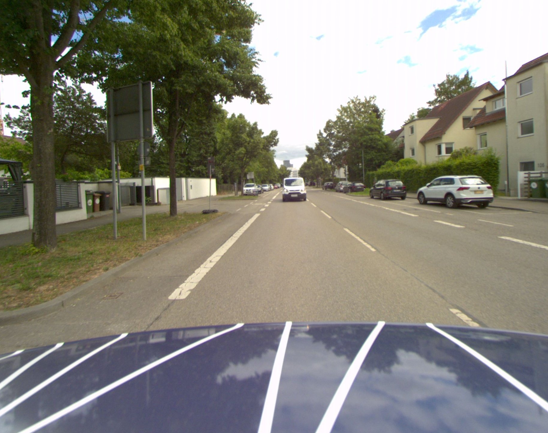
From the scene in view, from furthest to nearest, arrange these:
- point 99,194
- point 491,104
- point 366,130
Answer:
point 366,130, point 491,104, point 99,194

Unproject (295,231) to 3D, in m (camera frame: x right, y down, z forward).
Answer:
(0.77, 0.47, 9.45)

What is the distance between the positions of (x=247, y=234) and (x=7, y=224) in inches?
311

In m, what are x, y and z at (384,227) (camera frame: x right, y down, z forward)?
(3.84, 0.35, 9.32)

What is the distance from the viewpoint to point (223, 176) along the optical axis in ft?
136

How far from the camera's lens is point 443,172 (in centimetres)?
2041

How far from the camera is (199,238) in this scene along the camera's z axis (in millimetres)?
8892

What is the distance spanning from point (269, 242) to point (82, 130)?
1046 cm

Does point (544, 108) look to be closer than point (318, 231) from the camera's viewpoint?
No

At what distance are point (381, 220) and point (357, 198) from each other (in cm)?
1331

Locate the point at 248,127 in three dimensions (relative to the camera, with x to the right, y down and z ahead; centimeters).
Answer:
(-270, -976, 2938)

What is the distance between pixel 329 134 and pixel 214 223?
37.9 metres

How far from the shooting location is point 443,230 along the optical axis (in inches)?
331

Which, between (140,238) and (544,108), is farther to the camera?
(544,108)

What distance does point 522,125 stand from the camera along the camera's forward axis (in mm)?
17431

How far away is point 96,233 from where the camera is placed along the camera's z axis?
9812mm

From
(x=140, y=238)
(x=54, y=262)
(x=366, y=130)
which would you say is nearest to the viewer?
(x=54, y=262)

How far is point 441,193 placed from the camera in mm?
13688

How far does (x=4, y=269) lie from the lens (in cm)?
551

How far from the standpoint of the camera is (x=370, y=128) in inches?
1596

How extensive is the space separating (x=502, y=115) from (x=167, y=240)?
82.6 feet

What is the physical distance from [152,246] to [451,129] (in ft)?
104

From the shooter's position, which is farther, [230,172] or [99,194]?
[230,172]
